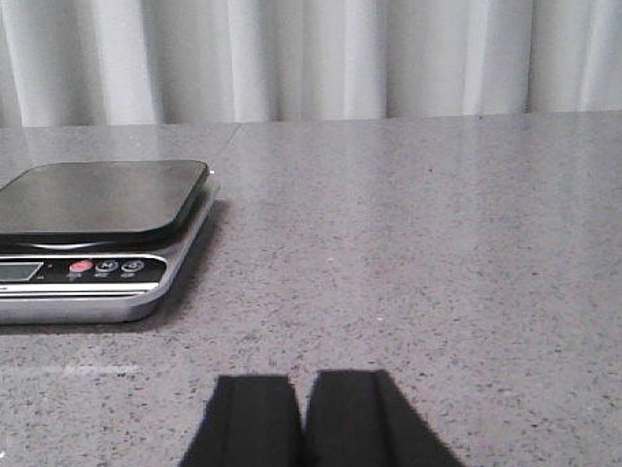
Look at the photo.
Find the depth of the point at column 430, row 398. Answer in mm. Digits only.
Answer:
285
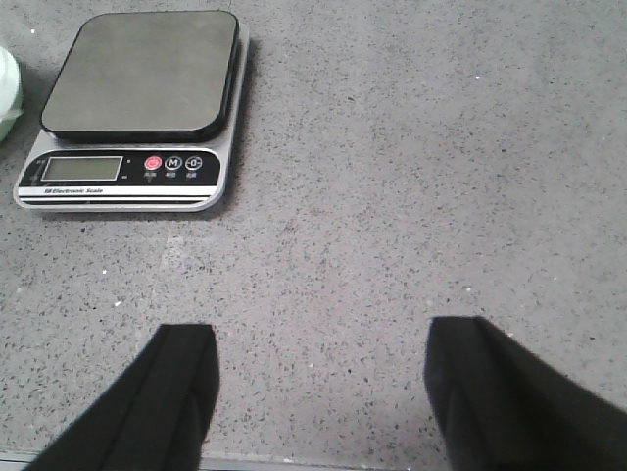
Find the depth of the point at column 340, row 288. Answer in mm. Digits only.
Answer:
305
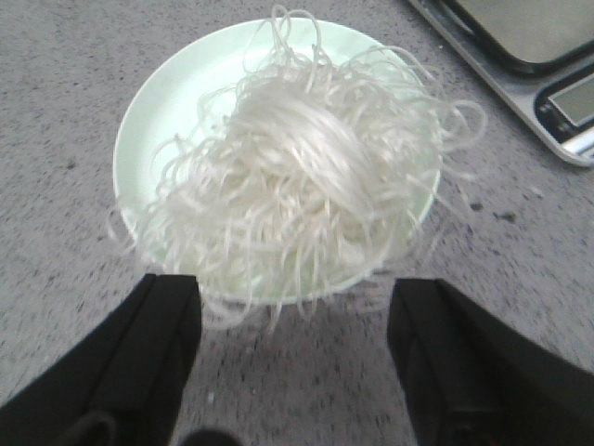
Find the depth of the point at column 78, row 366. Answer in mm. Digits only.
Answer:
78
